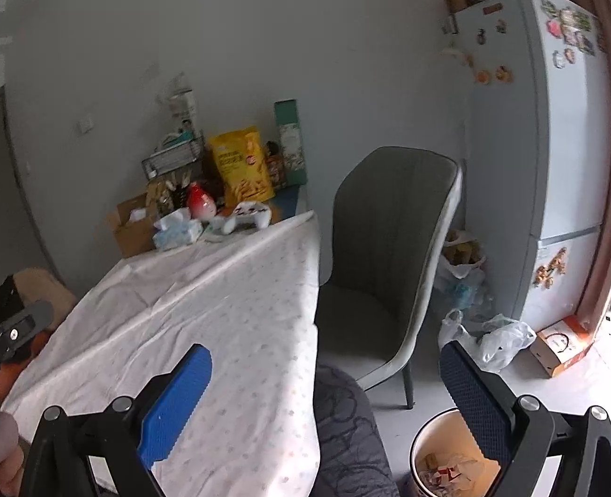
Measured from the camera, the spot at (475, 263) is 111 cm away.
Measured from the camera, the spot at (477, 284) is 103 cm away.
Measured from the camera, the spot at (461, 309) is 102 cm away.
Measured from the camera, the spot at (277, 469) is 24 cm away.
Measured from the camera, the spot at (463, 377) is 8 cm away.
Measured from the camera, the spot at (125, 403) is 7 cm away.
